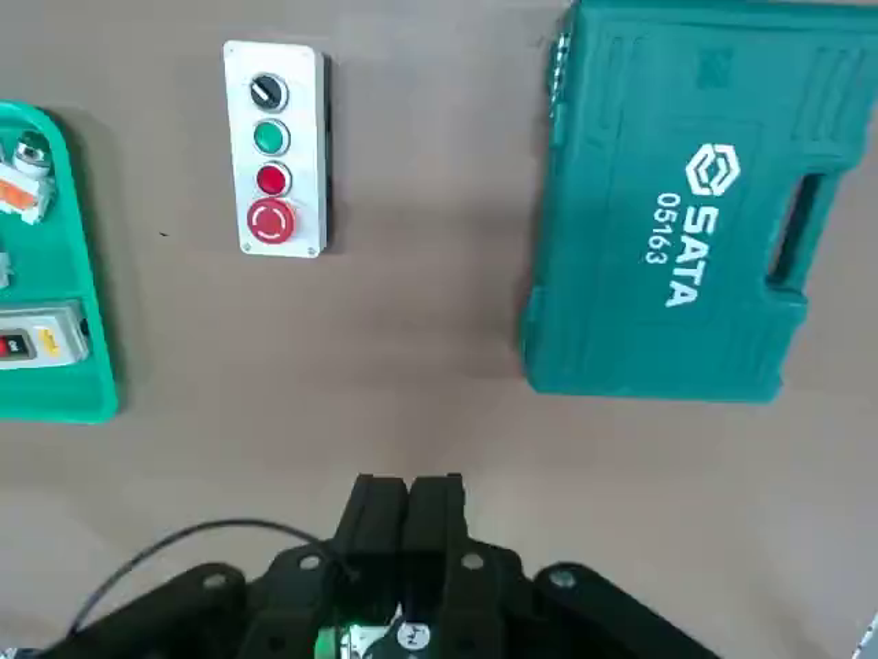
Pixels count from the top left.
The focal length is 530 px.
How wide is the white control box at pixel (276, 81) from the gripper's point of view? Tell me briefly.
7.5 centimetres wide.
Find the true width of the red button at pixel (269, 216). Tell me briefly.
Roughly 3.8 centimetres.
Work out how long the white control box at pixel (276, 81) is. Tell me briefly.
Somewhere around 16.6 centimetres.
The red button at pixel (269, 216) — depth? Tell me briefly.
Looks like 44.0 centimetres.
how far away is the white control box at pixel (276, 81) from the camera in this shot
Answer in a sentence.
The white control box at pixel (276, 81) sits about 40.6 centimetres away.
